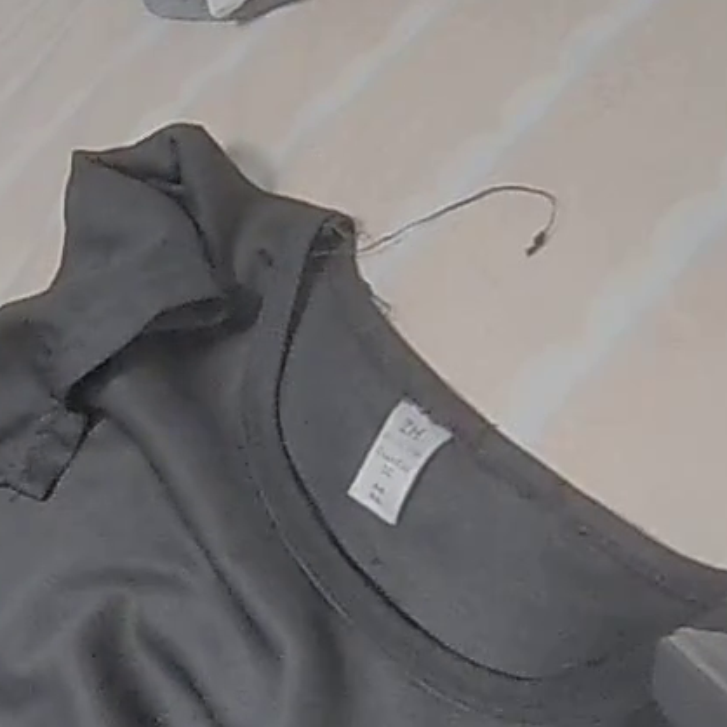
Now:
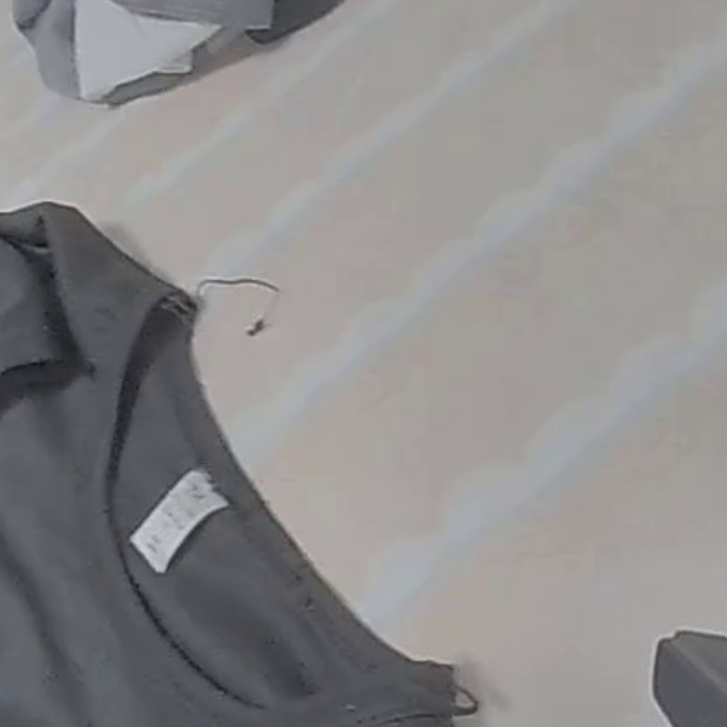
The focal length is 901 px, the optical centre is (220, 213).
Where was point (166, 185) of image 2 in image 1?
[347, 97]
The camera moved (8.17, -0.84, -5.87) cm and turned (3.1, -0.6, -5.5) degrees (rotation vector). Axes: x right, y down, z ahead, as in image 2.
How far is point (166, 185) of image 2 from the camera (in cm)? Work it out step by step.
Same point in image 1: (347, 97)
Lens distortion: small
Corrected for the turn = (347, 97) rotated by (-3.1, 0.6, 5.5) degrees = (364, 159)
Shift in x = 364 − 166 = 198 px
Pixels from centre = 364 − 220 = 144 px
Depth = (focal length × move right − pixels from centre × move ahead) ÷ shift = (901 × 8.17 − 144 × (-5.87)) ÷ 198 = (7361.17 − (-845.28)) ÷ 198 = 8206.45 ÷ 198 = 41.4 cm
